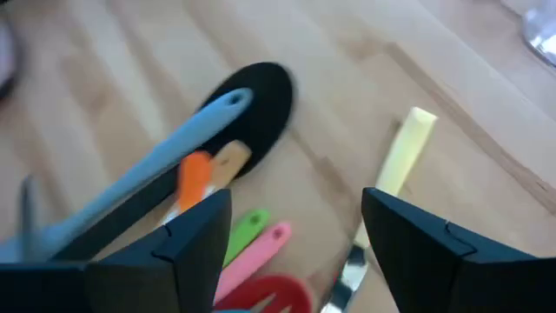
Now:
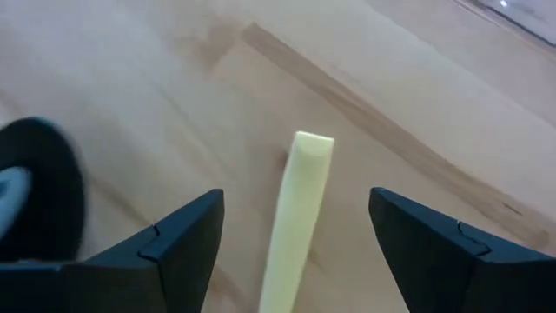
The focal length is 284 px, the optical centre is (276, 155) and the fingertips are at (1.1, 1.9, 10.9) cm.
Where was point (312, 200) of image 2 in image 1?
[413, 149]
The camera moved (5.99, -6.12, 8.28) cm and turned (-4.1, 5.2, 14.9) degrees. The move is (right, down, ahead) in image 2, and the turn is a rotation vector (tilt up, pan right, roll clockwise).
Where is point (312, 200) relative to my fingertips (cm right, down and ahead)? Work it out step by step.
Match in image 1: (413, 149)
Lens distortion: small
Without the rotation = (413, 149) rotated by (4.1, -5.2, -14.9) degrees = (375, 99)
Disparity in y = 99 − 200 = -101 px
Pixels from centre = 99 − 155 = -56 px
Depth = (focal length × move down − pixels from centre × move ahead) ÷ disparity = (284 × (-6.12) − (-56) × 8.28) ÷ (-101) = (-1738.08 − (-463.68)) ÷ (-101) = -1274.4 ÷ (-101) = 12.6 cm
Right of the camera = (x − centre x) × depth ÷ focal length = (312 − 276) × 12.6 ÷ 284 = 1.6 cm
Down from the camera = (y − centre y) × depth ÷ focal length = (200 − 155) × 12.6 ÷ 284 = 2.0 cm
From the fingertips = (right, down, depth) − fingertips = (1.6, 2.0, 12.6) − (1.1, 1.9, 10.9) = (0.5, 0.1, 1.7) cm
If I closed now, would that point be between the fingertips? no
